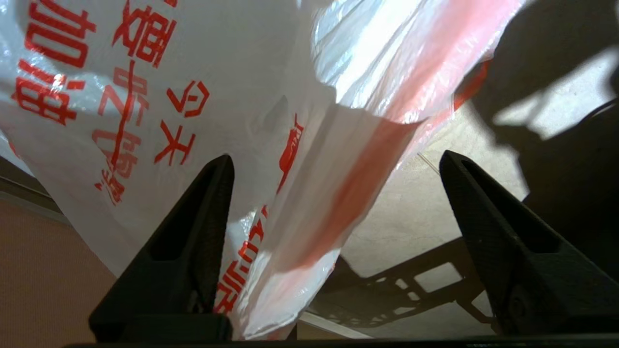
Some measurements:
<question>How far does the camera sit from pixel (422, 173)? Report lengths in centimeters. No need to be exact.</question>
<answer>36cm.</answer>
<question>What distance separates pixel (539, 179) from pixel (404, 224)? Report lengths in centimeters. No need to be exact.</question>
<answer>I'd say 16cm.</answer>
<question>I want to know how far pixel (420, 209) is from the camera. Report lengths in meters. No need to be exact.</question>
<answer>Around 0.40m.</answer>
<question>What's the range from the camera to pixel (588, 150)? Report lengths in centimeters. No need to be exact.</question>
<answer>Close to 34cm.</answer>
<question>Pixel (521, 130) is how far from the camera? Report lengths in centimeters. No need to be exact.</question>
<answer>Looks like 32cm.</answer>
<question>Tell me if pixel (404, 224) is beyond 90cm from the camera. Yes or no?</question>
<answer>no</answer>
